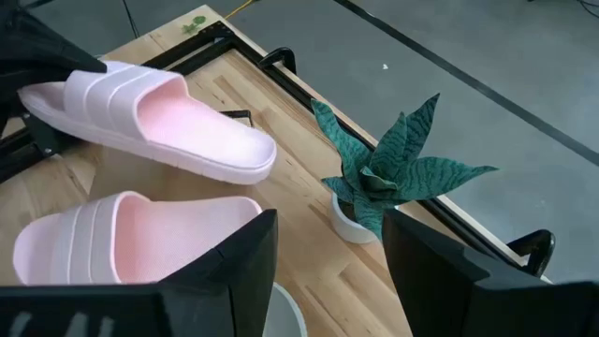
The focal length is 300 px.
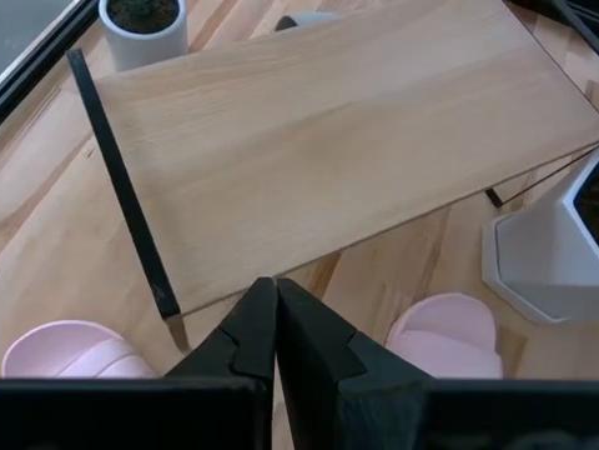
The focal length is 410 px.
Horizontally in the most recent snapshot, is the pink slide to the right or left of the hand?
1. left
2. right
2. right
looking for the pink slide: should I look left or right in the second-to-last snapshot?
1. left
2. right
1. left
